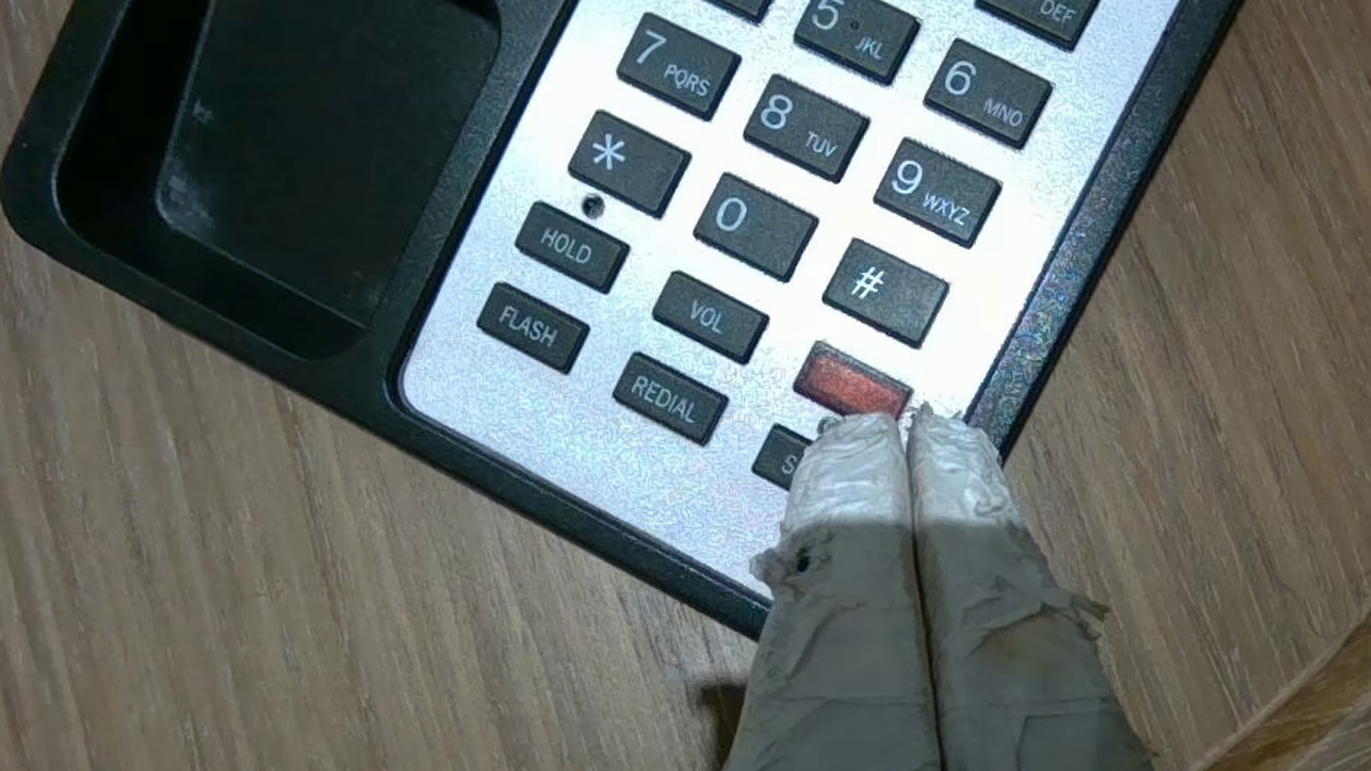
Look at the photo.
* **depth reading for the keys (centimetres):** 12.8
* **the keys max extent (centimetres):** 1.5
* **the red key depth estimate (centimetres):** 12.9
